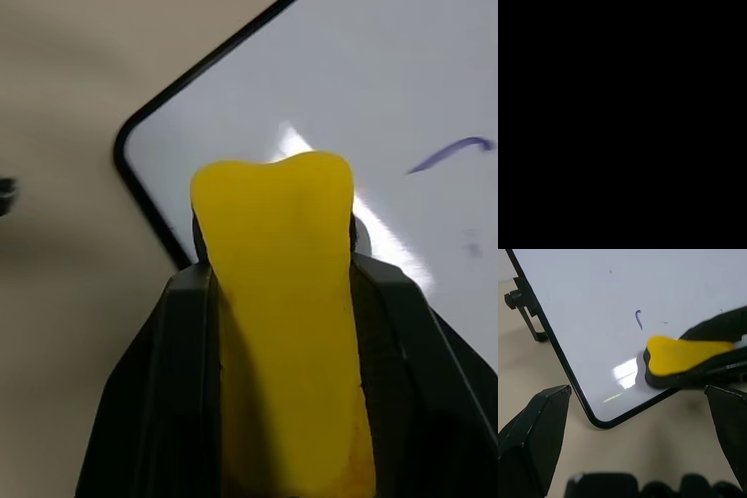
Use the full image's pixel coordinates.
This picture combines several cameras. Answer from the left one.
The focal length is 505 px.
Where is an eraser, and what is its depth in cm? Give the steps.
Position in the image: (282, 310)
Opposite edges: (270, 164), (295, 495)
Span in pixels = sqrt((295 - 270)^2 + (495 - 164)^2) = 332 px
Physical span: about 6.2 cm
Distance from the camera = focal length * physical span / span in pixels = 505 * 6.2 / 332 = 9.4 cm
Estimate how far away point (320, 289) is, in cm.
9.3
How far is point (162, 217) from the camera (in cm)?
14.1
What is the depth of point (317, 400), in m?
0.085
